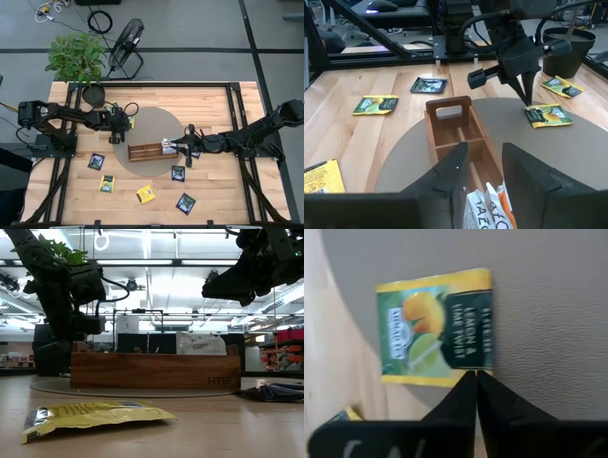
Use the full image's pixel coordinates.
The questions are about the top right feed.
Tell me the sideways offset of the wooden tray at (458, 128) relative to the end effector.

Left 2.8 cm

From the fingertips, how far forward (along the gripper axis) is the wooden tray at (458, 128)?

22.4 cm

